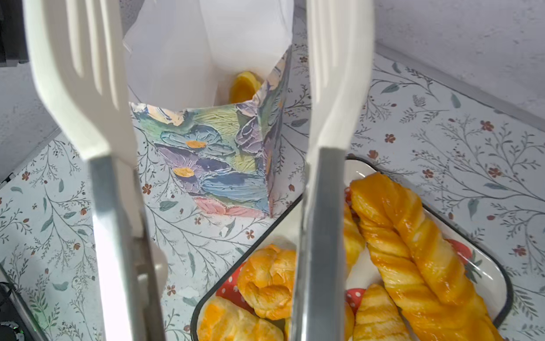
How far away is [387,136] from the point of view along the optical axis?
20.45 inches

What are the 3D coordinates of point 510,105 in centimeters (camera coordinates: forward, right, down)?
(55.3, 38.6, -10.0)

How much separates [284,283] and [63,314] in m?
0.336

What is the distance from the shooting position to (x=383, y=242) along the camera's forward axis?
0.410 m

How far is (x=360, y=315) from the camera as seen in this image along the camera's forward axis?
39.0cm

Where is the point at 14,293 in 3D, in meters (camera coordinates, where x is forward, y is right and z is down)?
(0.414, -0.412, 0.185)

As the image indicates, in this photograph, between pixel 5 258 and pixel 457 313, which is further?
pixel 5 258

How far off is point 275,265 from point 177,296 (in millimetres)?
156

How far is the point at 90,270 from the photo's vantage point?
430 mm

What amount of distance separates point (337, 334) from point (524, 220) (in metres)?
0.520

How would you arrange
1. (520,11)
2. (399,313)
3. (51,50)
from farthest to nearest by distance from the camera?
1. (520,11)
2. (399,313)
3. (51,50)

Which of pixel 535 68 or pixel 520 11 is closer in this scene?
pixel 520 11

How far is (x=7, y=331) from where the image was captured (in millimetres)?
366

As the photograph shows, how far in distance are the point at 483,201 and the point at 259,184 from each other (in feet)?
1.126

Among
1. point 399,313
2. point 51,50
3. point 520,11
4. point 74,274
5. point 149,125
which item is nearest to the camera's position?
point 51,50

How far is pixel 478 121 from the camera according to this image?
1.736 feet

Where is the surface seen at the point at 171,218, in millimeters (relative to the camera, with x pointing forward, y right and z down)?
(464, -167, 73)

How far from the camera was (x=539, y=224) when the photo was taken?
0.462m

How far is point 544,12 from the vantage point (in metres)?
0.459

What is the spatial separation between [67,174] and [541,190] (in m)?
0.757

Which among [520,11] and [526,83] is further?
[526,83]

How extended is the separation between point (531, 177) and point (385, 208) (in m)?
0.231

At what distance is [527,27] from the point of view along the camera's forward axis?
1.580ft
